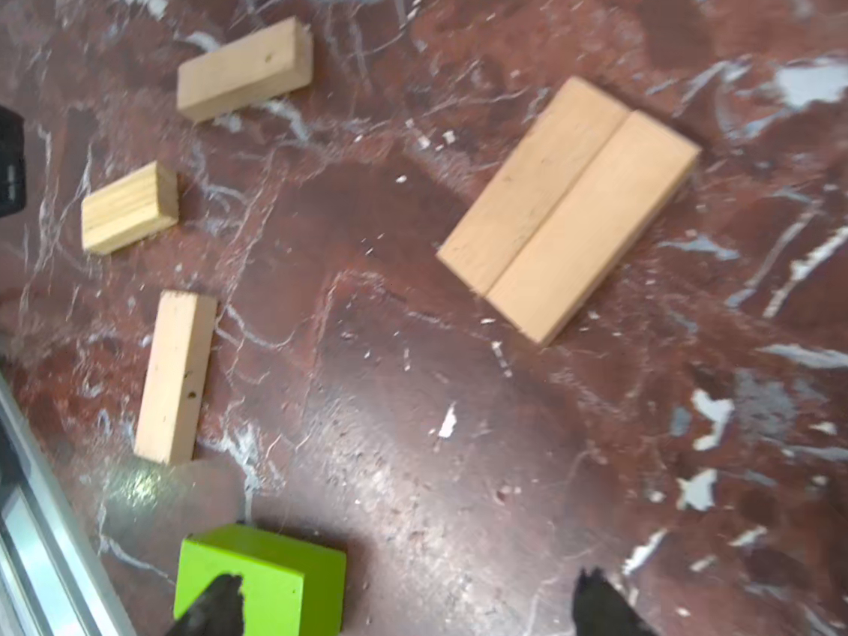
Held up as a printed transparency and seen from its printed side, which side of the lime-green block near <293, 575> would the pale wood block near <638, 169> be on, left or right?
right
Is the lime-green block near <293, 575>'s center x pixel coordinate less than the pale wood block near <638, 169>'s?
yes
